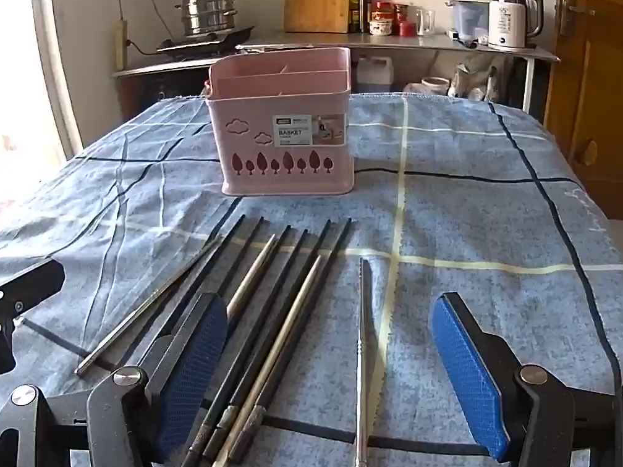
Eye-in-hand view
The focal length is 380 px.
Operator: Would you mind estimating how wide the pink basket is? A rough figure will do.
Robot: 0.14 m
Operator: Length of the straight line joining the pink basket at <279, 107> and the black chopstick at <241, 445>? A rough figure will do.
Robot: 0.30 m
